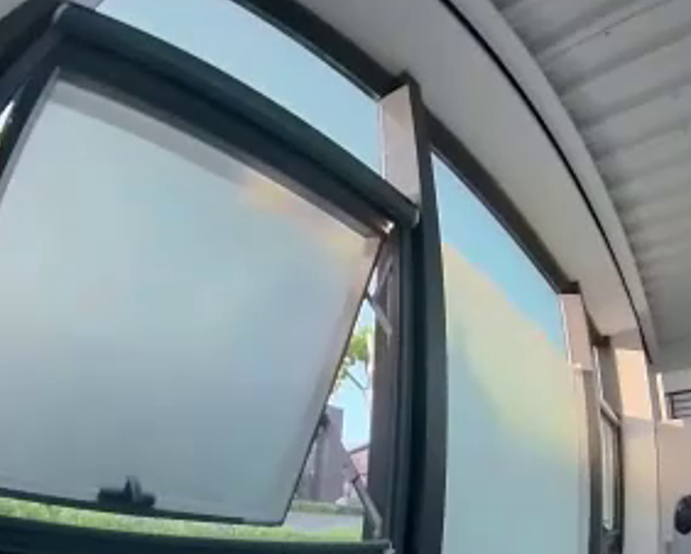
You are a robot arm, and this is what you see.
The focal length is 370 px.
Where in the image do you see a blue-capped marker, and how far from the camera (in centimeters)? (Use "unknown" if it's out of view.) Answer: unknown
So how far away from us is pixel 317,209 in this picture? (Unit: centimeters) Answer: 92.7 centimetres.
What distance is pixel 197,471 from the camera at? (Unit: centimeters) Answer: 67.7 centimetres.
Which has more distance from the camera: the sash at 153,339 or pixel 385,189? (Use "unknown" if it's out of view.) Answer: Pixel 385,189.
